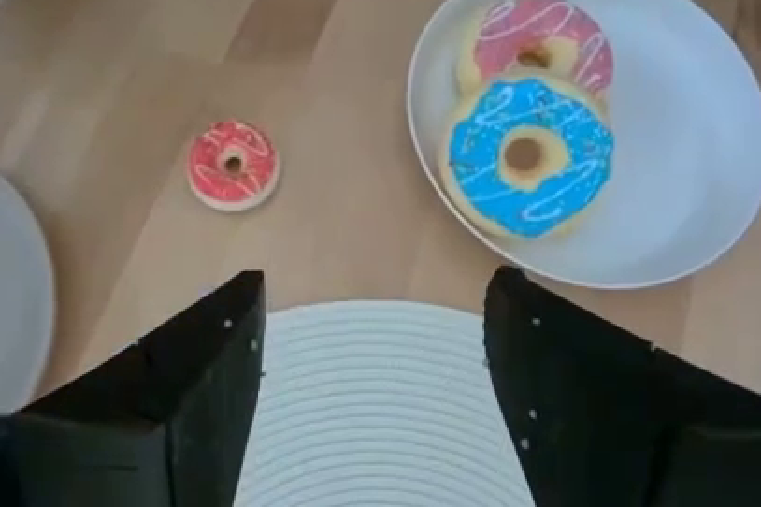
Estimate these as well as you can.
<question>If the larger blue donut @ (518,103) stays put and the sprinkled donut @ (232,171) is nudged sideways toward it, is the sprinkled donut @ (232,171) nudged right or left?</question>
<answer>Right.</answer>
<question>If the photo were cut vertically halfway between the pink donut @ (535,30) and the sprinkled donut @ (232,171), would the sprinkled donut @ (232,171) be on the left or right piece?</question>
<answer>Left.</answer>
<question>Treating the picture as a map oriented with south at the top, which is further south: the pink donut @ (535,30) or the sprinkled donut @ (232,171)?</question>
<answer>The pink donut.</answer>
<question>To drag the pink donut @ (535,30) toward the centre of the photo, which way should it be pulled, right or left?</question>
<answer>Left.</answer>
